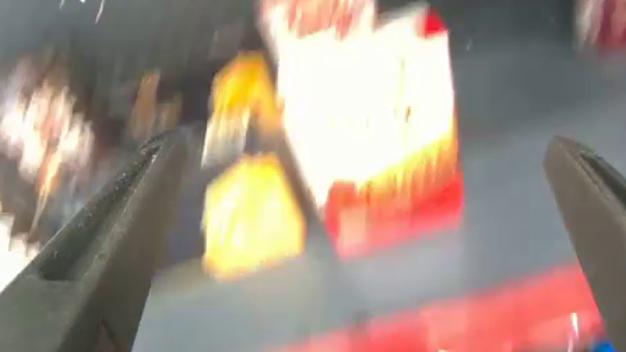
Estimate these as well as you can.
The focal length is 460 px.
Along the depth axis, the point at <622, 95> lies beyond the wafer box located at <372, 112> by 0.10 meters.
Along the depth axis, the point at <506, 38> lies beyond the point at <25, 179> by 0.16 meters.
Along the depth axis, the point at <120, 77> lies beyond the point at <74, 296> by 0.26 meters.
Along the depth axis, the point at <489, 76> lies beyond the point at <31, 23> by 0.14 meters.
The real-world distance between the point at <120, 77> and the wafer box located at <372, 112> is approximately 0.19 meters.
